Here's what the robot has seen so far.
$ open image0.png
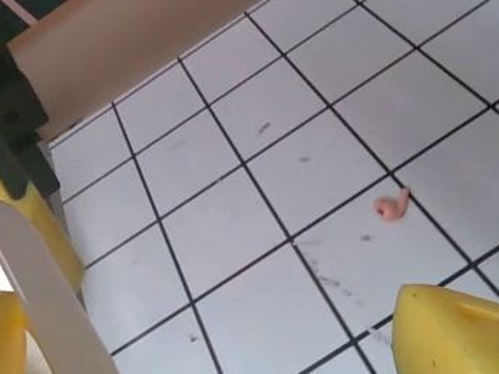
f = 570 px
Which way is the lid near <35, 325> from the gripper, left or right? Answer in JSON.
{"answer": "left"}

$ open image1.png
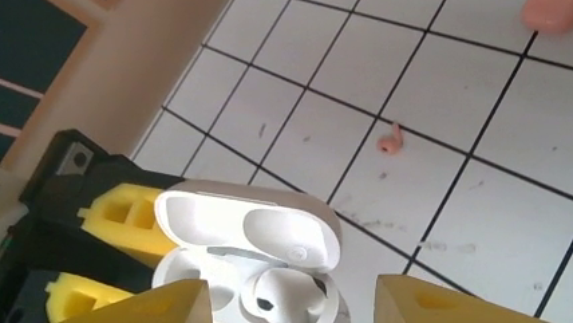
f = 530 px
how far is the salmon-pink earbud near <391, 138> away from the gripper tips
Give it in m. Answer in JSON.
{"answer_m": 0.409}

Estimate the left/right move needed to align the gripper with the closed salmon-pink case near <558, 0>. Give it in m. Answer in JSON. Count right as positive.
{"right_m": 0.231}

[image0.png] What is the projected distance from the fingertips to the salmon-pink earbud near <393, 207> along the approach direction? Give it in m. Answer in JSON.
{"answer_m": 0.297}

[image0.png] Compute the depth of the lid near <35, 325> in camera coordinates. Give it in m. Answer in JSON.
{"answer_m": 0.092}

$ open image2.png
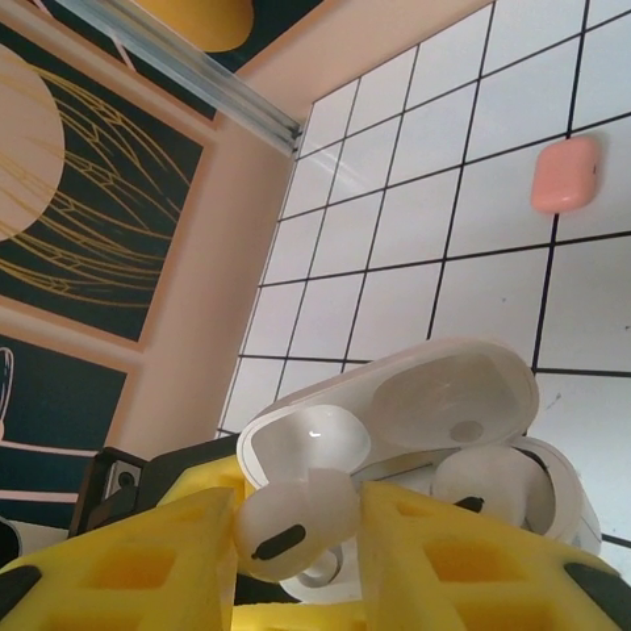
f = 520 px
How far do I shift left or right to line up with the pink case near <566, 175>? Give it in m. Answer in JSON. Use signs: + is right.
{"right_m": 0.204}

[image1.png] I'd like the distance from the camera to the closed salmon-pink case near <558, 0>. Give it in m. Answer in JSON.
{"answer_m": 0.442}

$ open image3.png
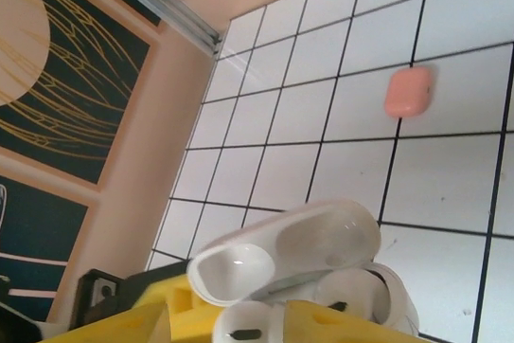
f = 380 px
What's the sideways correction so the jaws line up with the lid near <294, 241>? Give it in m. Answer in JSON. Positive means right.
{"right_m": 0.020}

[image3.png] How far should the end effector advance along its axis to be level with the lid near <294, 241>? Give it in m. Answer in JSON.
{"answer_m": 0.021}

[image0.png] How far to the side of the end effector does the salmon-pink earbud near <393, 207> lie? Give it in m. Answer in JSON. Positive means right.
{"right_m": 0.152}

